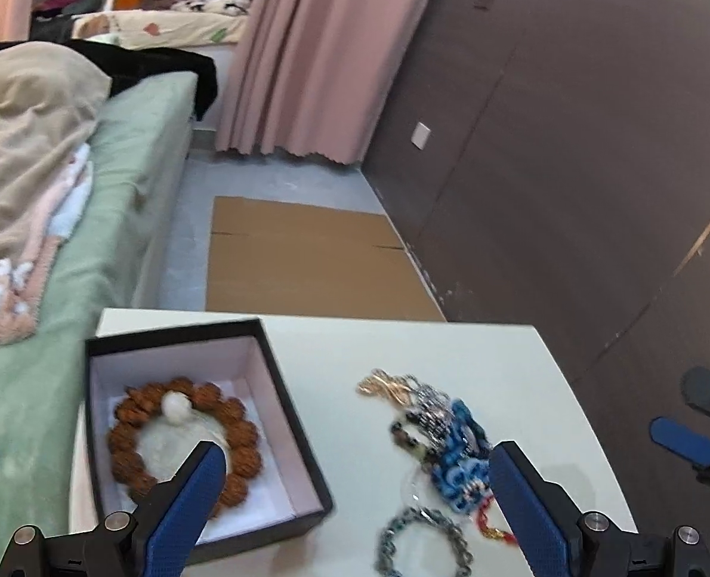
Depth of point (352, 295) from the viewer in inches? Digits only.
41.0
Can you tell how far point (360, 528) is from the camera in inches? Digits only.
7.2
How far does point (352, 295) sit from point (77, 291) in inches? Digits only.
32.3
